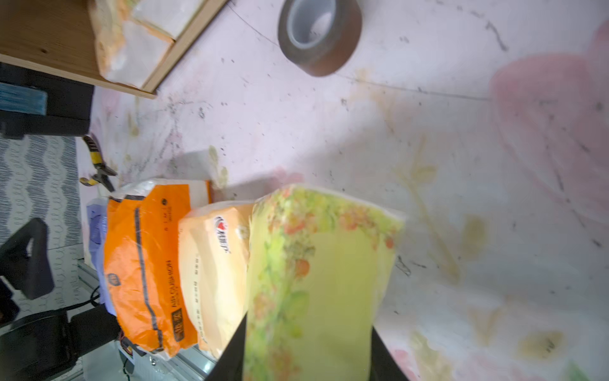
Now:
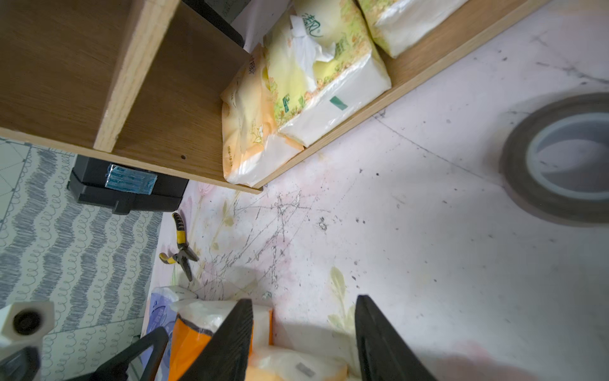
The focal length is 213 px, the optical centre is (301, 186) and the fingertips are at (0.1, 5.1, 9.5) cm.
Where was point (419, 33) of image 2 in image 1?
out of view
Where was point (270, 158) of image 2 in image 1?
[140, 51]
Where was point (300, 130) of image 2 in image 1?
[155, 16]
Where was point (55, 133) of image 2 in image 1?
out of view
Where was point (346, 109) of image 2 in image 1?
out of view
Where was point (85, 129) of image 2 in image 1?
out of view
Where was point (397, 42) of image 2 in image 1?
out of view
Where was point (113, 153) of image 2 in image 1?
out of view
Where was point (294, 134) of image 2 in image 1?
[151, 21]
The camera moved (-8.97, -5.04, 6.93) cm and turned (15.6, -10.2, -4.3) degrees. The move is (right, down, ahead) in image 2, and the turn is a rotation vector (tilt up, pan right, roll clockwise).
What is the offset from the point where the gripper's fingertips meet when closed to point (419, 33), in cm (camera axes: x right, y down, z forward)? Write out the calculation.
Match in image 1: out of view, so can't triangulate
Depth ≈ 15.7 cm
Right of the camera ≈ 8.7 cm
Down from the camera ≈ -10.5 cm
From the fingertips = (right, down, depth) - fingertips = (8.7, -10.5, 15.7) - (0.1, 5.1, 9.5) = (8.6, -15.6, 6.2) cm
Would closing now pinch that exact spot? no
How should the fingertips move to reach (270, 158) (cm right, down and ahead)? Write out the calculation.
Match in image 1: (140, 51)
Lens distortion: small
Corrected for the turn = (140, 51) rotated by (-15.6, 10.2, 4.3) degrees = (213, 123)
Parallax in x = 213 - 270 = -57 px
Pixels from centre = 213 - 301 = -88 px
Depth = (focal length × move right - pixels from centre × move ahead) / parallax = (213 × (-8.97) - (-88) × 6.93) / (-57) = (-1910.61 - (-609.84)) / (-57) = -1300.77 / (-57) = 22.8 cm
Right of the camera ≈ -3.3 cm
Down from the camera ≈ -2.8 cm
From the fingertips = (right, down, depth) - fingertips = (-3.3, -2.8, 22.8) - (0.1, 5.1, 9.5) = (-3.4, -7.9, 13.3) cm
Would closing now pinch that exact spot? no
